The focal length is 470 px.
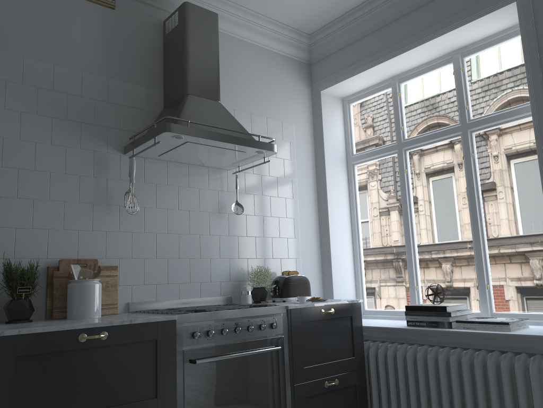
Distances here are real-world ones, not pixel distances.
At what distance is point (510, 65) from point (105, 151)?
9.29ft

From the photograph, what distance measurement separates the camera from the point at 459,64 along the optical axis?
11.7 ft

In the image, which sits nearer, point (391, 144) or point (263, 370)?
point (263, 370)

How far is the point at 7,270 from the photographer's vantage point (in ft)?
7.86

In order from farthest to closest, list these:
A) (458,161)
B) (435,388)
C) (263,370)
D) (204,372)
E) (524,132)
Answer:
1. (458,161)
2. (524,132)
3. (435,388)
4. (263,370)
5. (204,372)

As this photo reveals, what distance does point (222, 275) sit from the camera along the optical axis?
3.40 meters

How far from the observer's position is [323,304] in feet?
10.3

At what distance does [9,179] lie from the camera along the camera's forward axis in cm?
259

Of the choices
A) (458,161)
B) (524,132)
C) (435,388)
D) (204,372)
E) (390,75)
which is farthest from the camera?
(390,75)

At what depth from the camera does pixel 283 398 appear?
9.23 feet

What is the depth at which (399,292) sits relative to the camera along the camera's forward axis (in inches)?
153

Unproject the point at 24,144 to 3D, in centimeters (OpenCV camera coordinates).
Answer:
(-140, -34, 267)

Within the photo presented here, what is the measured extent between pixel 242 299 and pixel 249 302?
0.19ft

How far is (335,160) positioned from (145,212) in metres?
1.89

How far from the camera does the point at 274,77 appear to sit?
405 cm

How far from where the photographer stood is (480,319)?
3.07 metres

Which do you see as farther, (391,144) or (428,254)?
(391,144)

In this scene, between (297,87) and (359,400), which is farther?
(297,87)

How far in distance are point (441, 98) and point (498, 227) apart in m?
1.10

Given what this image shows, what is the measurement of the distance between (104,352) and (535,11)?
311 cm

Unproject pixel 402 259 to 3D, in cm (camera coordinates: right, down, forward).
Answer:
(108, 46, 388)

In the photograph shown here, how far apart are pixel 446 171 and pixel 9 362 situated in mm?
3102

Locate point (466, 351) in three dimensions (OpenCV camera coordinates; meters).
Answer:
(1.18, 0.89, 2.84)
